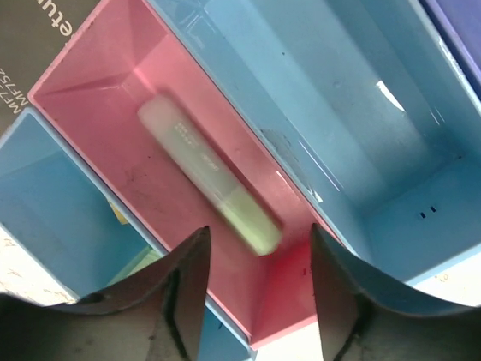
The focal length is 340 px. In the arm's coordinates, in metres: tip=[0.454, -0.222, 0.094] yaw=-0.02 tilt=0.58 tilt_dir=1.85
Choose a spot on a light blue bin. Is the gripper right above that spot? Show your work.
Light blue bin: pixel (44, 181)
Where the gripper would land: (283, 183)
Gap right in the picture ~ -0.148 m
Gap up in the picture ~ 0.004 m
Picture right, in the arm's axes = (cos(yaw), sin(yaw)) = (cos(-0.02), sin(-0.02)) = (1.000, -0.020)
Picture up, in the arm's axes = (-sin(yaw), cos(yaw)) = (0.020, 1.000)
Move = gap right * picture right + gap up * picture up = -0.148 * (1.000, -0.020) + 0.004 * (0.020, 1.000) = (-0.148, 0.007) m
New position = tip + move = (0.454, -0.222) + (-0.148, 0.007) = (0.306, -0.215) m
Distance to move = sqrt((-0.148)**2 + 0.007**2) = 0.148 m
Lined up (within 0.02 m)? 0.148 >= 0.02, so no
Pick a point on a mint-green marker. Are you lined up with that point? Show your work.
Mint-green marker: pixel (209, 185)
Where the gripper would land: (283, 183)
Gap right in the picture ~ -0.043 m
Gap up in the picture ~ 0.002 m
Picture right, in the arm's axes = (cos(yaw), sin(yaw)) = (cos(-0.02), sin(-0.02)) = (1.000, -0.020)
Picture up, in the arm's axes = (-sin(yaw), cos(yaw)) = (0.020, 1.000)
Move = gap right * picture right + gap up * picture up = -0.043 * (1.000, -0.020) + 0.002 * (0.020, 1.000) = (-0.043, 0.003) m
New position = tip + move = (0.454, -0.222) + (-0.043, 0.003) = (0.411, -0.219) m
Distance to move = sqrt((-0.043)**2 + 0.003**2) = 0.043 m
Lined up (within 0.02 m)? 0.043 >= 0.02, so no
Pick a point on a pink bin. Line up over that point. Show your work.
Pink bin: pixel (114, 69)
Where the gripper would land: (283, 183)
Gap right in the picture ~ -0.092 m
Gap up in the picture ~ 0.070 m
Picture right, in the arm's axes = (cos(yaw), sin(yaw)) = (cos(-0.02), sin(-0.02)) = (1.000, -0.020)
Picture up, in the arm's axes = (-sin(yaw), cos(yaw)) = (0.020, 1.000)
Move = gap right * picture right + gap up * picture up = -0.092 * (1.000, -0.020) + 0.070 * (0.020, 1.000) = (-0.091, 0.072) m
New position = tip + move = (0.454, -0.222) + (-0.091, 0.072) = (0.363, -0.150) m
Distance to move = sqrt((-0.091)**2 + 0.072**2) = 0.116 m
Already lined up (within 0.02 m)? 0.116 >= 0.02, so no
